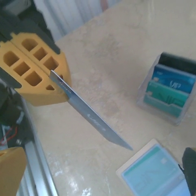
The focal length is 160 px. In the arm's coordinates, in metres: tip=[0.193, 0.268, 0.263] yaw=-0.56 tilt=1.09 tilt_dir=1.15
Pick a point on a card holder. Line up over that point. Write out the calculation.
Card holder: pixel (156, 173)
Spot straight below the gripper: (138, 191)
Error right in the image ≈ 0.035 m
Error up in the image ≈ 0.028 m
Image right, in the arm's axes = (cos(yaw), sin(yaw)) = (cos(-0.56), sin(-0.56)) = (0.847, -0.531)
Image up, in the arm's axes = (-sin(yaw), cos(yaw)) = (0.531, 0.847)
Move = error right × image right + error up × image up = 0.035 × (0.847, -0.531) + 0.028 × (0.531, 0.847) = (0.045, 0.005) m
New position = tip + move = (0.193, 0.268) + (0.045, 0.005) = (0.238, 0.273) m
Length of the move = √(0.045² + 0.005²) = 0.045 m
Already lined up (within 0.02 m)? 0.045 ≥ 0.02, so no
